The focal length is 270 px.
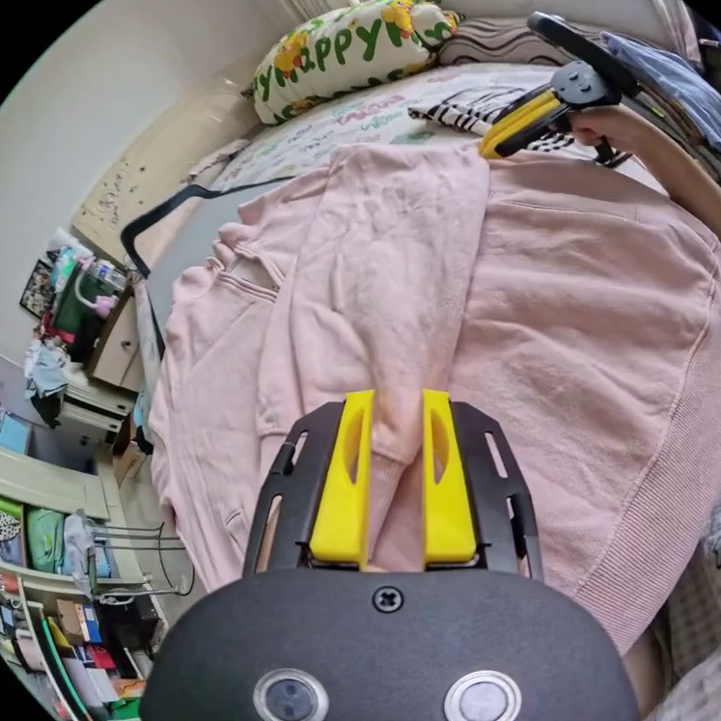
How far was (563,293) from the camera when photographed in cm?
14.4

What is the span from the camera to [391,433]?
0.167 meters

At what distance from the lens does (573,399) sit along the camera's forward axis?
0.128 m

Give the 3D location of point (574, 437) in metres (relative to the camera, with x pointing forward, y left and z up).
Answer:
(0.120, -0.123, -0.043)

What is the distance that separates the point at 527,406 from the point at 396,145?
0.402 meters

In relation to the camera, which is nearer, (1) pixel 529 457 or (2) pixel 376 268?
(1) pixel 529 457

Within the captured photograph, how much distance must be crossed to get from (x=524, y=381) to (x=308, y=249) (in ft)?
0.894

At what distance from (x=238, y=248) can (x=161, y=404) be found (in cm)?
28.0

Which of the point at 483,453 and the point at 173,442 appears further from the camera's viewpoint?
the point at 173,442

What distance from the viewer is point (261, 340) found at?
28.5cm

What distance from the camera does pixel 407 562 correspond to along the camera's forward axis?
13.7 centimetres

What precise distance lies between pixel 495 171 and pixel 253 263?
0.331 m

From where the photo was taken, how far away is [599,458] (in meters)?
0.108

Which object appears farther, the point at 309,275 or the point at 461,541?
the point at 309,275

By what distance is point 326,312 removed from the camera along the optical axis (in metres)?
0.247

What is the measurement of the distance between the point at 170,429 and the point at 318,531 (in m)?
0.386

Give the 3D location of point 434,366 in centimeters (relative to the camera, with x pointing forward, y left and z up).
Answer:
(17.8, -5.0, -0.3)

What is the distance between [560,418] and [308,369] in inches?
7.58

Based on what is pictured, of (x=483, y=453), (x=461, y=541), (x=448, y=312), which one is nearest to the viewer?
(x=461, y=541)

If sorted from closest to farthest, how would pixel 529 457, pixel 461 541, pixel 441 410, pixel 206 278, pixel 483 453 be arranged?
pixel 461 541 < pixel 483 453 < pixel 441 410 < pixel 529 457 < pixel 206 278

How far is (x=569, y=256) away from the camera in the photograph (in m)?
0.158

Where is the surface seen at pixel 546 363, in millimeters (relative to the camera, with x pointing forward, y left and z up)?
(144, -116, 0)

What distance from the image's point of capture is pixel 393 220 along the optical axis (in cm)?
26.6
